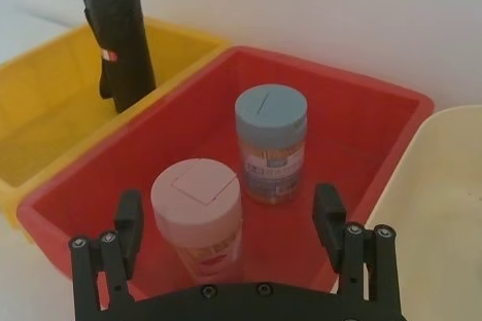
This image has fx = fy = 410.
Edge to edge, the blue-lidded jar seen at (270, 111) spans 4.4 centimeters.
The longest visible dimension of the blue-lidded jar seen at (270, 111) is 8.9 centimeters.
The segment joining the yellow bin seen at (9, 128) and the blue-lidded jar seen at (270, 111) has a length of 28.5 centimeters.
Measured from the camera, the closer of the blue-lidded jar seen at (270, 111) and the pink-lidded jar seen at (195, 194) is the pink-lidded jar.
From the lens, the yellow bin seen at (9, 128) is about 41.3 centimeters away.
